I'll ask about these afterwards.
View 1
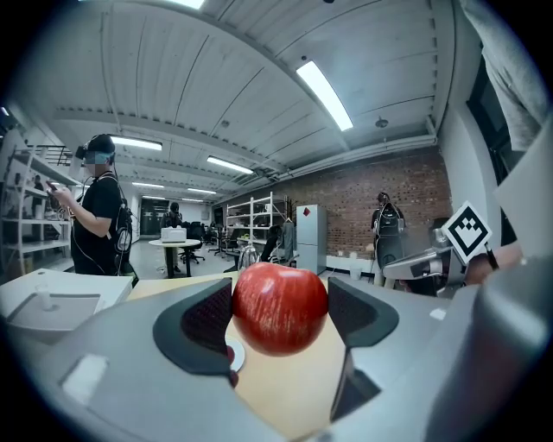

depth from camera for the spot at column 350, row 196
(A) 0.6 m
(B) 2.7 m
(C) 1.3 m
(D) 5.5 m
(B) 2.7 m
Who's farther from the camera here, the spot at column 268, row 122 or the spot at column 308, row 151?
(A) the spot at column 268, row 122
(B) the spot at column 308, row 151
(B) the spot at column 308, row 151
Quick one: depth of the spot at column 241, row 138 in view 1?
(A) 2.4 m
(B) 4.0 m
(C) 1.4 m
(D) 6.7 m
(A) 2.4 m
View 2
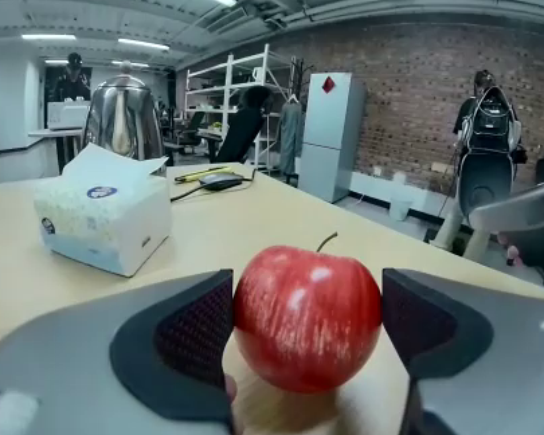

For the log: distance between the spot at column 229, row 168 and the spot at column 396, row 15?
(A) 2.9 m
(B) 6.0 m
(A) 2.9 m
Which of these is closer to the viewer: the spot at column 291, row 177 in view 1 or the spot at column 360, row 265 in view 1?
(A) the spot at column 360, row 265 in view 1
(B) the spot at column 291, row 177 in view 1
(A) the spot at column 360, row 265 in view 1
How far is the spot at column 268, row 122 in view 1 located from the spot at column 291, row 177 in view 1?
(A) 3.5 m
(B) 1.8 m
(B) 1.8 m
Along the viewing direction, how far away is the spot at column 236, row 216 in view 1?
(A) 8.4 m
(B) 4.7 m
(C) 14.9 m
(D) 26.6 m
(B) 4.7 m
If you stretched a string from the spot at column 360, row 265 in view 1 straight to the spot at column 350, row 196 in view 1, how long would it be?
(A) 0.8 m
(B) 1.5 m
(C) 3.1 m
(B) 1.5 m
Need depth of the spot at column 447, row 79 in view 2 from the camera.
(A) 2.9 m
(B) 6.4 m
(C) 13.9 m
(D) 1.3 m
(D) 1.3 m
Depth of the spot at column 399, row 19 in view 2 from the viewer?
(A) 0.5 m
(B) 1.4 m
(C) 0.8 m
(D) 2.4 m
(B) 1.4 m
